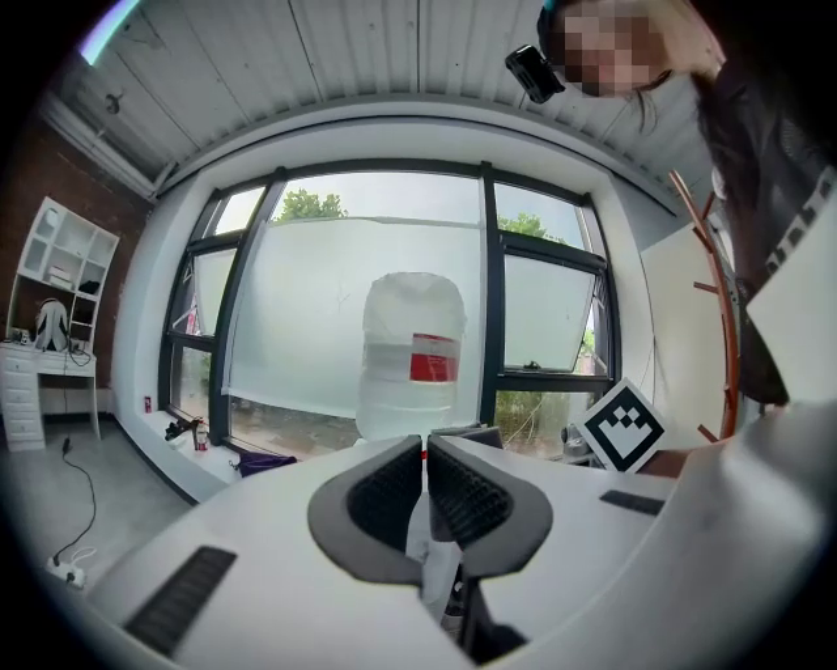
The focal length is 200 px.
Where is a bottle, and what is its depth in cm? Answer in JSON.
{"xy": [413, 314], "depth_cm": 42.6}
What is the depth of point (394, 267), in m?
1.119
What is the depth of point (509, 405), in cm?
106.8
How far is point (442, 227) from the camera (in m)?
1.151
